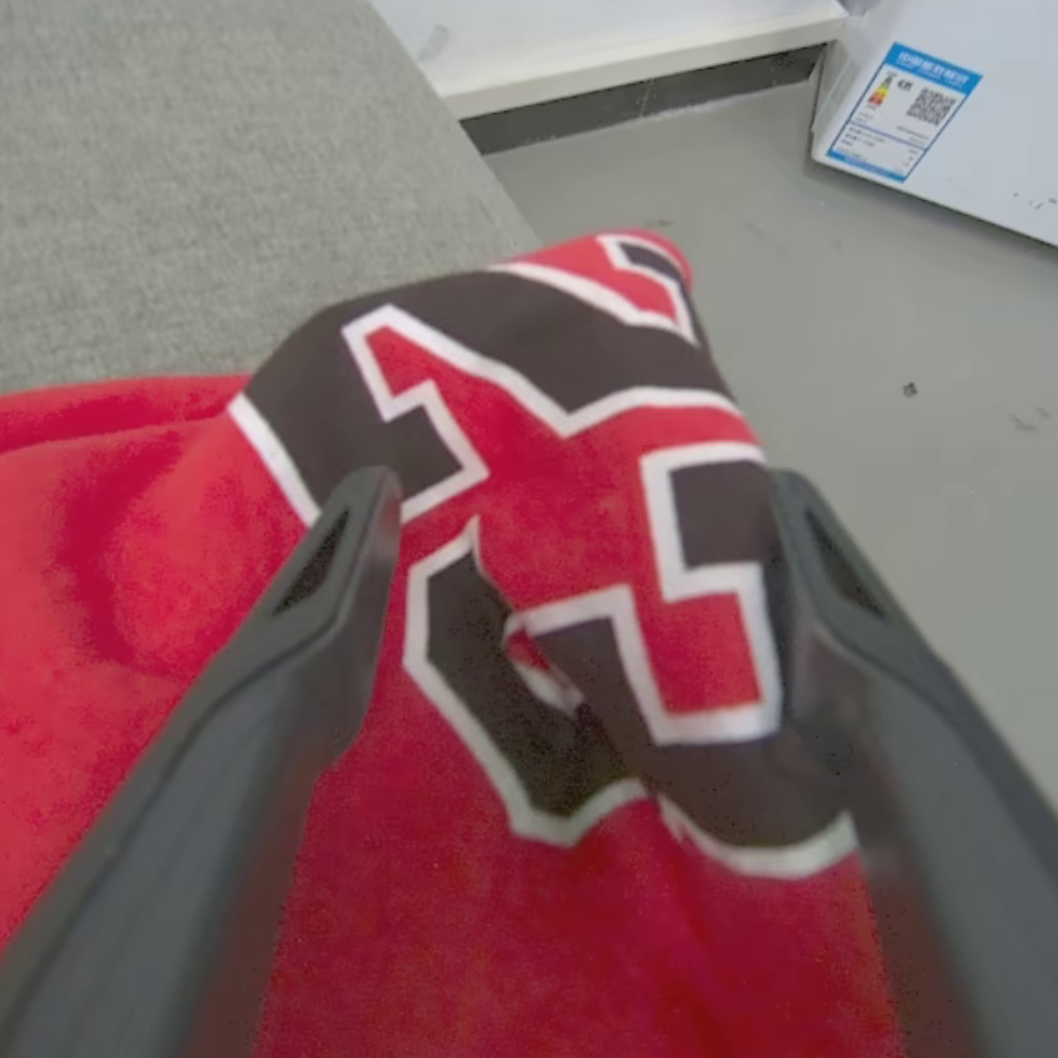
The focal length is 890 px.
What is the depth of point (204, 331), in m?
0.159
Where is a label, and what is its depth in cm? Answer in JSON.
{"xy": [922, 86], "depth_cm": 69.2}
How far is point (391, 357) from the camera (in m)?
0.121
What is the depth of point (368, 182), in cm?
19.7
